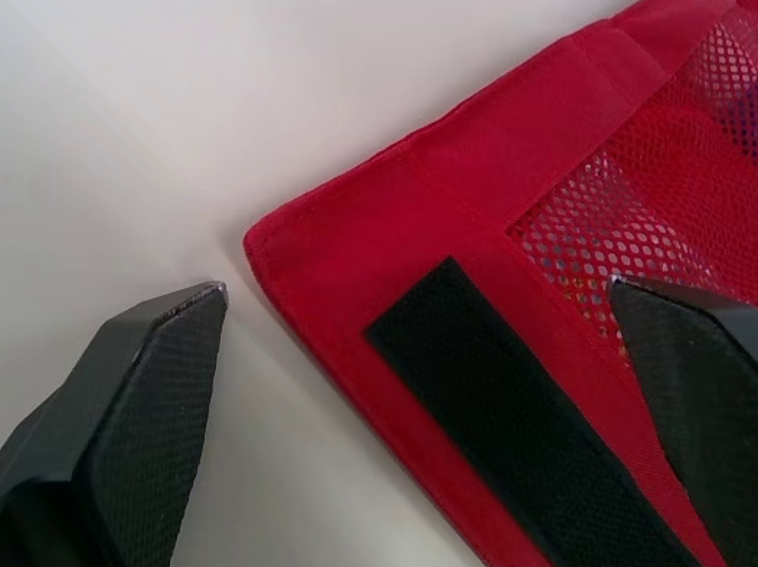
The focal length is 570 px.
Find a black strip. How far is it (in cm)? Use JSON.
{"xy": [529, 443], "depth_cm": 10.4}
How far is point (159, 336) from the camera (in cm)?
7.1
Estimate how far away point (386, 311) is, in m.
0.11
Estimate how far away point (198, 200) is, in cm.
10.4
